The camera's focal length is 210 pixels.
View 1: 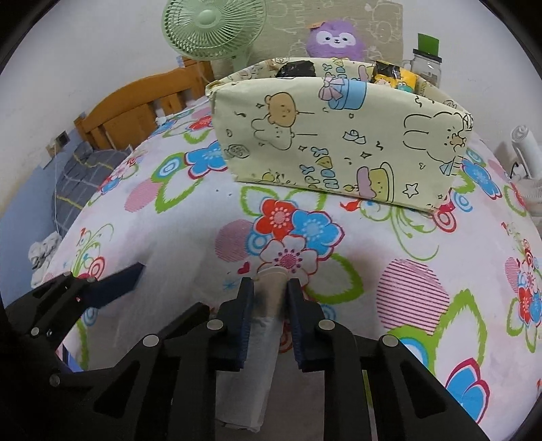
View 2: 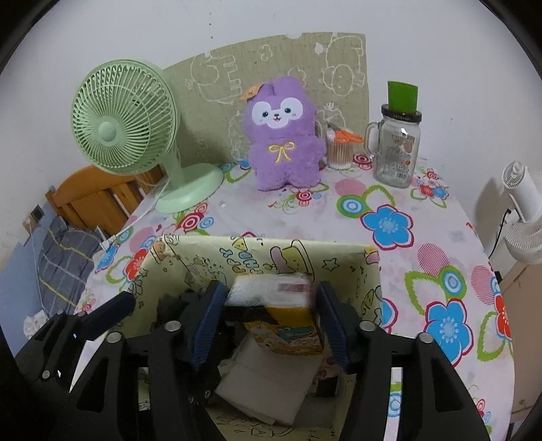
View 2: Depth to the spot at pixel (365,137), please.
Its depth is about 32.8 cm.
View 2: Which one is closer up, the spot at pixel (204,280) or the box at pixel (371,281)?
Closer: the box at pixel (371,281)
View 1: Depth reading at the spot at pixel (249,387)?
Approximately 8.5 cm.
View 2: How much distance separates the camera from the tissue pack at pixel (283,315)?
Depth: 10.5 cm.
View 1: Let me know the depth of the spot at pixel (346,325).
It's roughly 11.1 cm from the lens.
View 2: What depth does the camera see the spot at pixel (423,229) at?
Somewhere near 25.3 cm.
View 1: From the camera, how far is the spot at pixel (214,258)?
Around 15.3 cm.
